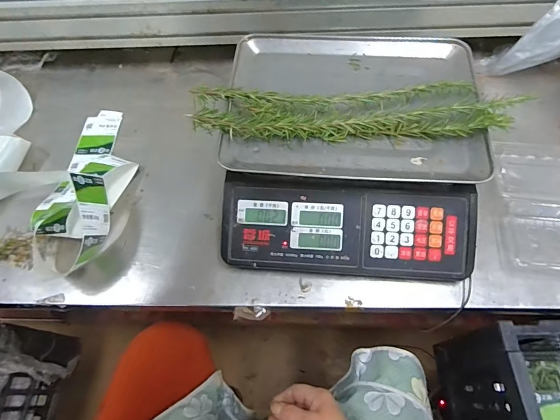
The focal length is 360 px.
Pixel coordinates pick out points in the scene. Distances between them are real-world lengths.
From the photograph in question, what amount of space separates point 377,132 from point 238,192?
7.56 inches

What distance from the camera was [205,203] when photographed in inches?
20.76

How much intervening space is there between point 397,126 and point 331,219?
141 millimetres

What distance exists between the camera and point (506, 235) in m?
0.480

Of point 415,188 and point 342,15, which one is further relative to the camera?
point 342,15

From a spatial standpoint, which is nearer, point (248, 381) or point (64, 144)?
point (64, 144)

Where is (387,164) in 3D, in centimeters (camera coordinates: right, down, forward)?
(13.1, -5.6, 43.3)

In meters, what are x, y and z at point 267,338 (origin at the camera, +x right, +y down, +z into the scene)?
(-0.031, 0.334, 0.925)

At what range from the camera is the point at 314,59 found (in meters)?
0.517

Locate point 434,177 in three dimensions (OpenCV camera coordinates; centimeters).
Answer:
(18.5, -3.9, 42.2)

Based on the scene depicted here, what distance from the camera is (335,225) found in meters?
0.451

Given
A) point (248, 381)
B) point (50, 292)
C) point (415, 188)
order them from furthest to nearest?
point (248, 381)
point (50, 292)
point (415, 188)

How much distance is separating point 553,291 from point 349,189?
0.287 meters

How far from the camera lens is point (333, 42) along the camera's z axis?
52.9cm

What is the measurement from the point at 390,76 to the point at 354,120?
122 mm

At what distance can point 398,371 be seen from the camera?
479 mm

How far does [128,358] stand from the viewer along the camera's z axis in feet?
1.730

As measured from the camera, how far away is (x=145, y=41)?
2.082 ft

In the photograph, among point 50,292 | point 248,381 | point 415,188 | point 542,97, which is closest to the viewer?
point 415,188

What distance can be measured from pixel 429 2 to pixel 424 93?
0.201m

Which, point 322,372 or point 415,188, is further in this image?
point 322,372

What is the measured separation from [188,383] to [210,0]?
0.584m

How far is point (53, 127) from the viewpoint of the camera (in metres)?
0.610
